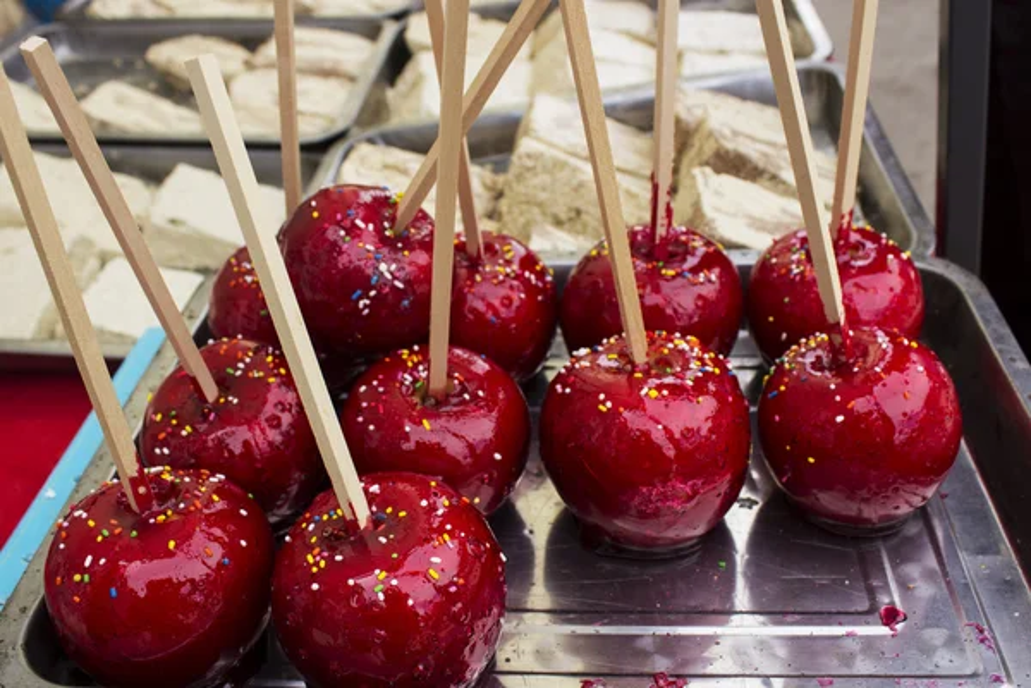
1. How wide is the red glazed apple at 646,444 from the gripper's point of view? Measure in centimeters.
7.2 cm
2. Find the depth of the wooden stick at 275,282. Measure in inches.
18.4 in
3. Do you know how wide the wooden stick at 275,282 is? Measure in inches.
0.3 in
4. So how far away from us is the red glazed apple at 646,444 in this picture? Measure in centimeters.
54.3 cm
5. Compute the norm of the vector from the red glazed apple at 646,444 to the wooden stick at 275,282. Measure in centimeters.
14.7 cm
